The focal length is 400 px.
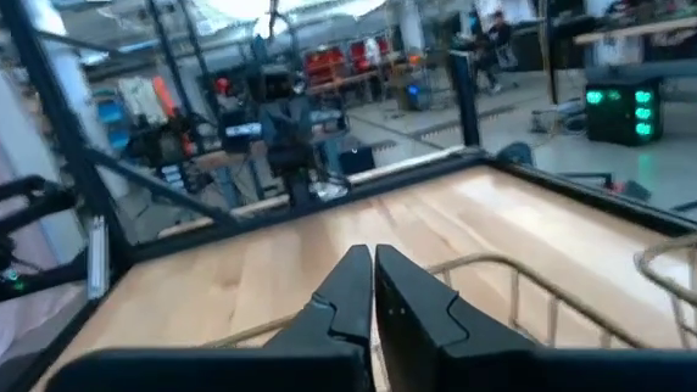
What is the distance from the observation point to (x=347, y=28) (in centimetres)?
435.0

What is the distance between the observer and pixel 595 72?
3.51 meters

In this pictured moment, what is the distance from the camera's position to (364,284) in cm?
7.9

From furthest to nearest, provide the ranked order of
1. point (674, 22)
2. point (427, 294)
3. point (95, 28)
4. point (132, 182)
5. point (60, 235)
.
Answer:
1. point (95, 28)
2. point (60, 235)
3. point (674, 22)
4. point (132, 182)
5. point (427, 294)

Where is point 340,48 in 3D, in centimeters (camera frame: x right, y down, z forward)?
(-9.2, -164.9, 440.8)

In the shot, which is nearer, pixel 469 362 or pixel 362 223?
pixel 469 362

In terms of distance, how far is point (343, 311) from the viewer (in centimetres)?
6.8

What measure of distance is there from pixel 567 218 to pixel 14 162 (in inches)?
143.04

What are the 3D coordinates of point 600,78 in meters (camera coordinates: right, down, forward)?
(2.090, -0.978, 3.364)

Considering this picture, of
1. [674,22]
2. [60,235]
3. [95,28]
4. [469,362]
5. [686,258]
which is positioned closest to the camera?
[469,362]

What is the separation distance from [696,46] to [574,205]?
3.34m

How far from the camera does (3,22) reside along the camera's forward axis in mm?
593

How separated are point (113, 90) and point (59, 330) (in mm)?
3613

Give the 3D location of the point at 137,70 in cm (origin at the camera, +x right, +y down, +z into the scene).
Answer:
(-200.0, -119.3, 364.0)

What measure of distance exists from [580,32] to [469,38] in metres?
1.12

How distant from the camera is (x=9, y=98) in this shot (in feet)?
9.92

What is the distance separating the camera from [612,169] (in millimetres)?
2797

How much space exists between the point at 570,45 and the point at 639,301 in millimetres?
4420

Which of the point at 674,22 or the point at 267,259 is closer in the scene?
the point at 267,259

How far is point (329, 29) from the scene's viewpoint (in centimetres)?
432.2

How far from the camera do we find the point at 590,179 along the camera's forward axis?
165.5 cm

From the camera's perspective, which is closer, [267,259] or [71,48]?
[267,259]

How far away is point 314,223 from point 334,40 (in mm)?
4083
